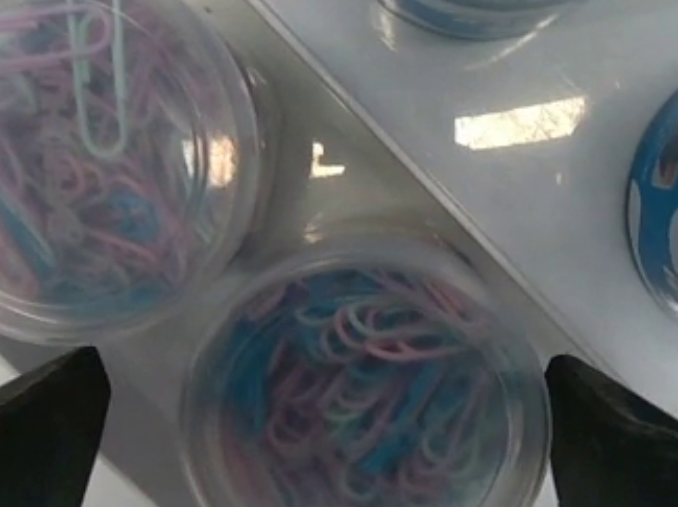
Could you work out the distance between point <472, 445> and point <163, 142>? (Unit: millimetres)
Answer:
About 69 mm.
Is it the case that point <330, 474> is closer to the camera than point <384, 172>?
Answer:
Yes.
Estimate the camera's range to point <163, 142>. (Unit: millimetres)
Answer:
About 124 mm.
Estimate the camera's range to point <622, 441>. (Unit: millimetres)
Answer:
About 105 mm.
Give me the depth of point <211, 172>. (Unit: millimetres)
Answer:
About 125 mm.
